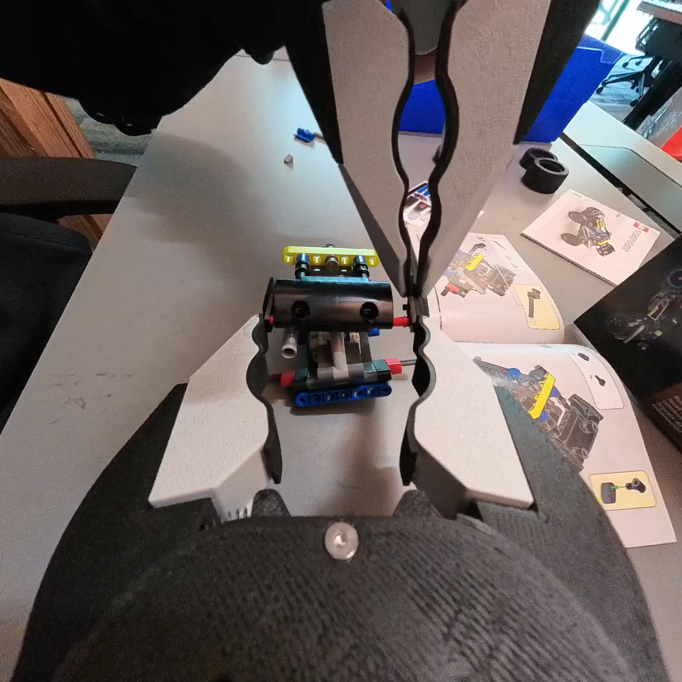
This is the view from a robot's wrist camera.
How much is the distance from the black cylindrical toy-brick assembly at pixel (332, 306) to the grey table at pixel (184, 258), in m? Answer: 0.165 m
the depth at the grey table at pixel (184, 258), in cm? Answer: 23.1 cm
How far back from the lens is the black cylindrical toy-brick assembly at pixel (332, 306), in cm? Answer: 13.2 cm
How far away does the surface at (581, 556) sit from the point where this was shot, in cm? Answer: 5.1 cm
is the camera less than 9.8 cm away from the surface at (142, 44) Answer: no
